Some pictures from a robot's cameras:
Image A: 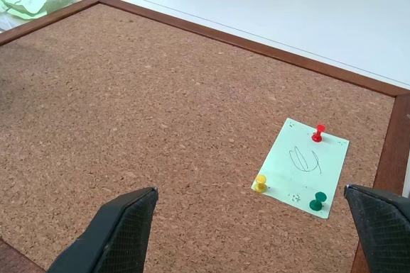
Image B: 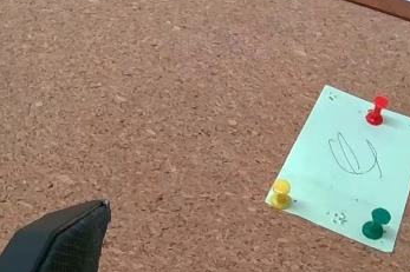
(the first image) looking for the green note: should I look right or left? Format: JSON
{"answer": "right"}

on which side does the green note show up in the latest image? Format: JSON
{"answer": "right"}

